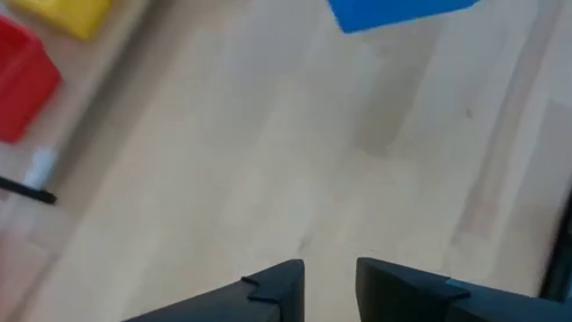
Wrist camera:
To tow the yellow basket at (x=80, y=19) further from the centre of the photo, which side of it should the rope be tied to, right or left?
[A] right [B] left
[B] left
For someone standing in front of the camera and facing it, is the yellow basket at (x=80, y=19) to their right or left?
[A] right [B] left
[A] right
